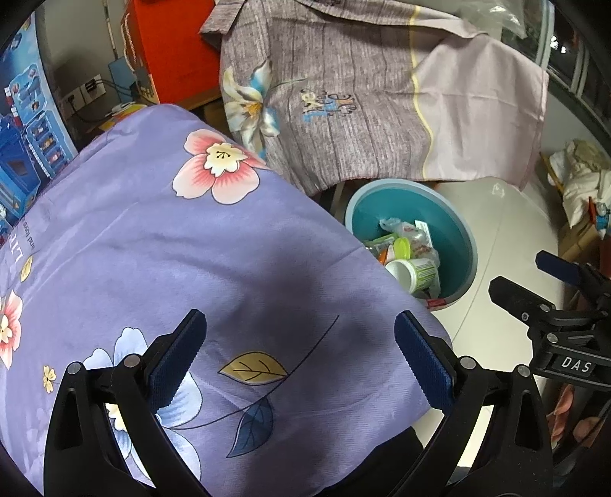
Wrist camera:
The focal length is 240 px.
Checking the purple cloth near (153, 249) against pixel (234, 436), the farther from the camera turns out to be the purple cloth near (153, 249).
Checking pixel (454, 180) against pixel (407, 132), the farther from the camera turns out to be pixel (454, 180).
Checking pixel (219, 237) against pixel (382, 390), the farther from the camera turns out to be pixel (219, 237).
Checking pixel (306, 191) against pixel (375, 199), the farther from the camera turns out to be pixel (306, 191).
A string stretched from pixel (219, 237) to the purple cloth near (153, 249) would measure 3.3 inches.
